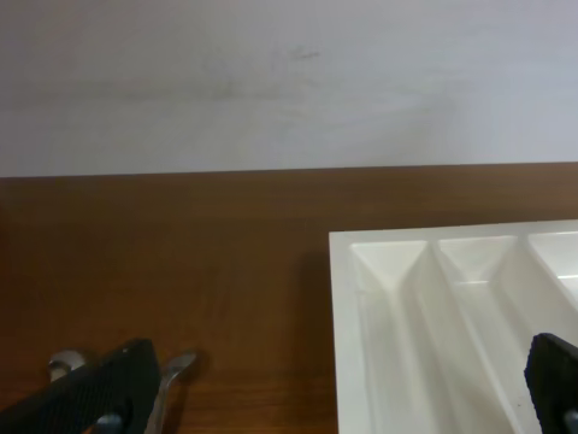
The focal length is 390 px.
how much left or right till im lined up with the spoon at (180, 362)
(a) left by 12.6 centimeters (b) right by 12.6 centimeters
a

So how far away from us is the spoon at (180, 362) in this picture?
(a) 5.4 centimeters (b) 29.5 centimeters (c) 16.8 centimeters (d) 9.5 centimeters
b

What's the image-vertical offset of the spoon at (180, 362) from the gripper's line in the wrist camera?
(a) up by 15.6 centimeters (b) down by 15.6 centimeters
b

